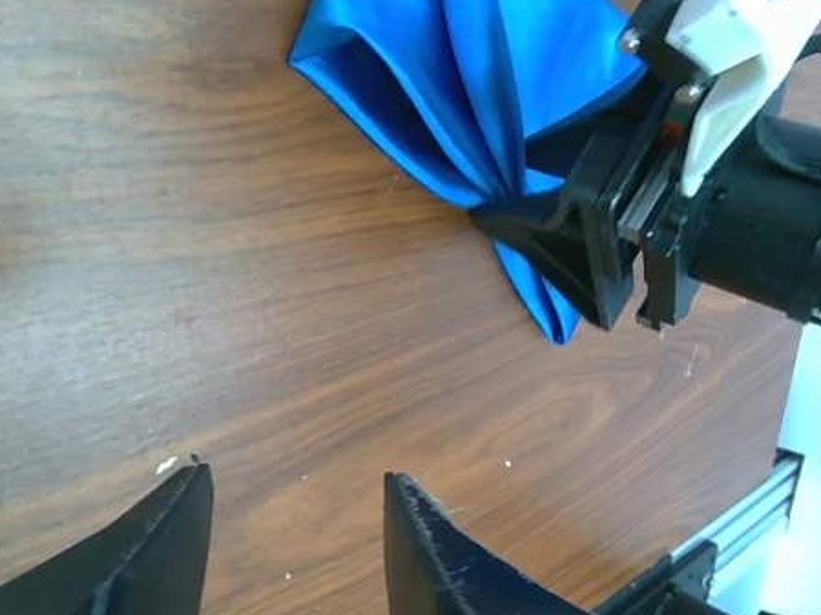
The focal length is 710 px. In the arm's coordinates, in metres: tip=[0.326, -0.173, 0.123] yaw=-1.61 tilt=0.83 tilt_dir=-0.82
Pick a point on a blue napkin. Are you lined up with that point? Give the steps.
Blue napkin: pixel (458, 39)
Spot straight below the gripper: (98, 362)
Offset right in the picture ≈ 0.139 m
Offset up in the picture ≈ 0.108 m
Picture right, in the arm's axes = (cos(yaw), sin(yaw)) = (cos(-1.61), sin(-1.61)) = (-0.039, -0.999)
Picture up, in the arm's axes = (-sin(yaw), cos(yaw)) = (0.999, -0.039)
Move = offset right × picture right + offset up × picture up = 0.139 × (-0.039, -0.999) + 0.108 × (0.999, -0.039) = (0.102, -0.143) m
New position = tip + move = (0.326, -0.173) + (0.102, -0.143) = (0.428, -0.316) m
Length of the move = √(0.102² + (-0.143)²) = 0.176 m
Lined up (within 0.02 m)? 0.176 ≥ 0.02, so no
